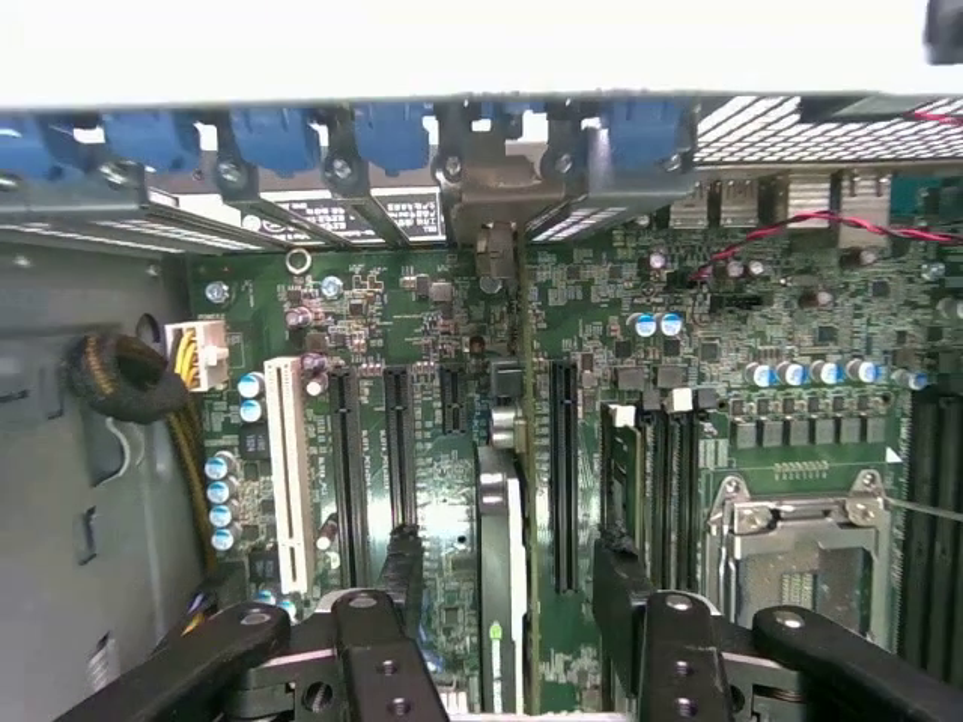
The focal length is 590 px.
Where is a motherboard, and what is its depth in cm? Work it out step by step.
Pixel: (716, 412)
Endpoints: (211, 500), (911, 433)
Apparent size = sqrt((911 - 211)^2 + (500 - 433)^2) = 703 px
True size ≈ 27.1 cm
Depth = focal length * true size / apparent size = 590 * 27.1 / 703 = 22.7 cm
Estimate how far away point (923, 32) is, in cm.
7.0
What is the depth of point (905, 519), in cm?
23.7
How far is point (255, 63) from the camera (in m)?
0.066
